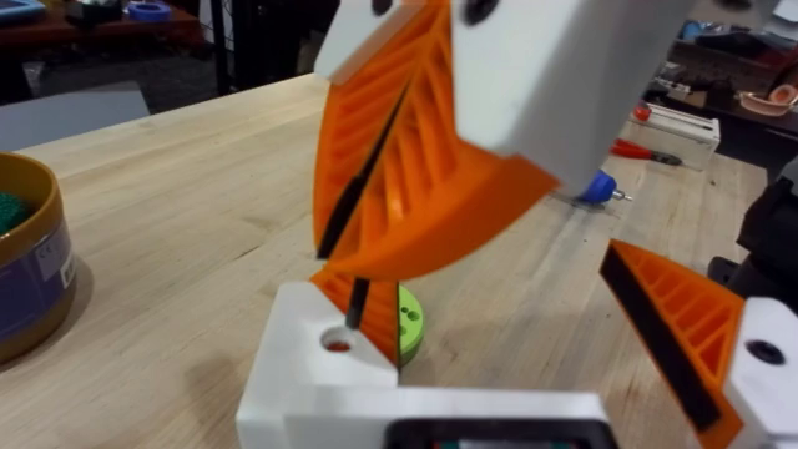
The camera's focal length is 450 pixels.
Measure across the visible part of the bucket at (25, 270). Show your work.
Physical span ≈ 12.4 cm
Edge pixels: (38, 162), (38, 344)
Span in pixels = 344 − 162 = 182 px
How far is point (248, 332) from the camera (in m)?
0.346
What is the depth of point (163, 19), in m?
1.651
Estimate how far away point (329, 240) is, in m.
0.148
